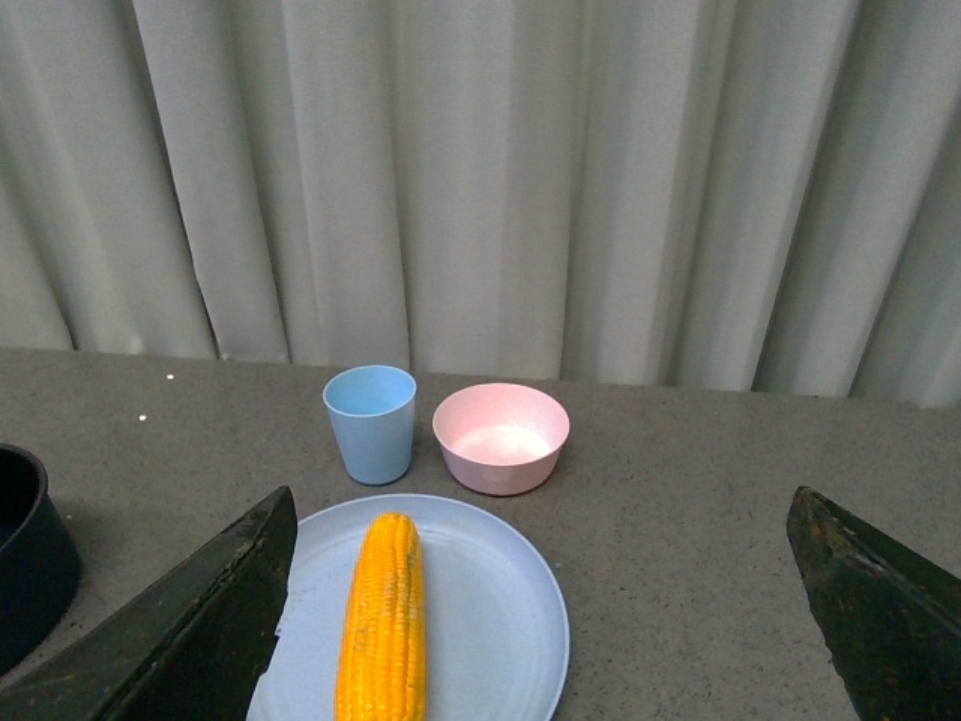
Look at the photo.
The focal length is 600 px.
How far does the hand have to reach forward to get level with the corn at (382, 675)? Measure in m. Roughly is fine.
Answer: 0.11 meters
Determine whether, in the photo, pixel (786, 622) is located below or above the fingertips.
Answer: below
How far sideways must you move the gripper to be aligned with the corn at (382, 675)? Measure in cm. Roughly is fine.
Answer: left: 6 centimeters
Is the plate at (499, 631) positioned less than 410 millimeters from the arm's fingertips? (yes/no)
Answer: yes
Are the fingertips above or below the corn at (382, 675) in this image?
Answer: above
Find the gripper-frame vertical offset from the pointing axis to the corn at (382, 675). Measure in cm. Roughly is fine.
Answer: down: 22 centimeters
